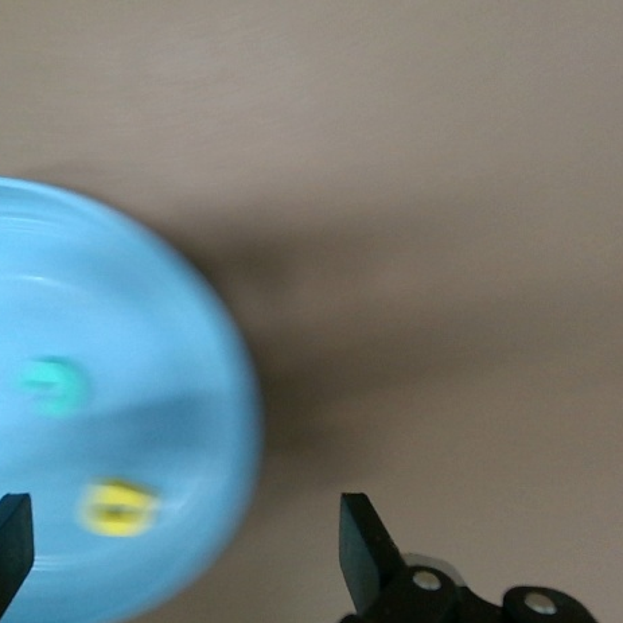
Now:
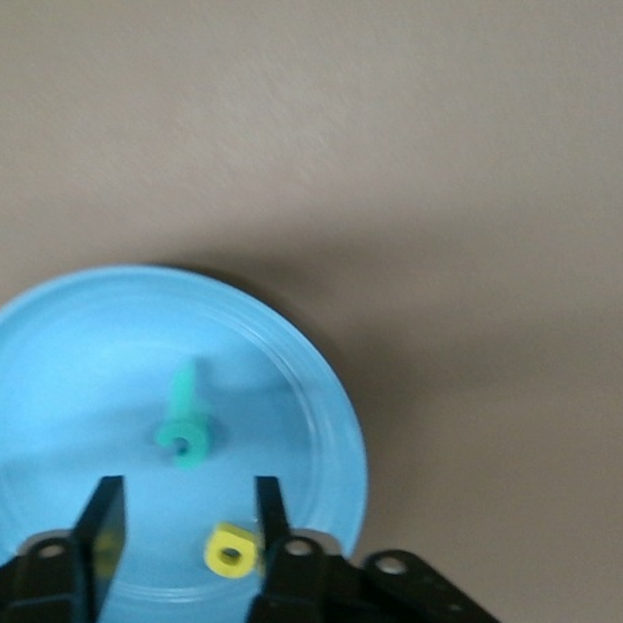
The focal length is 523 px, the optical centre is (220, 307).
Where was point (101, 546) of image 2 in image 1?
on the gripper
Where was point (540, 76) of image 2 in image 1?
out of view
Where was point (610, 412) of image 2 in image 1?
[497, 327]
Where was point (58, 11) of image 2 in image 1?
out of view
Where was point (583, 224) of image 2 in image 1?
[456, 116]
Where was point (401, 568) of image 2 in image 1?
on the gripper
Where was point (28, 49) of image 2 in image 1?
out of view
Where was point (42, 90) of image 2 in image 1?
out of view
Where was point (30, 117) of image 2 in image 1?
out of view
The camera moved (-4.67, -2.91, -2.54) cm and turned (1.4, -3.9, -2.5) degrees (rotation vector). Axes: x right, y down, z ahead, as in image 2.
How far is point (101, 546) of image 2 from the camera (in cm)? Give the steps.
Same point in image 1: it moves with the camera, so can't triangulate
Depth by eye ≈ 13.1 cm
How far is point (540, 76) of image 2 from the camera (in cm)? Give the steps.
Same point in image 1: out of view, so can't triangulate
Depth by eye ≈ 21.0 cm
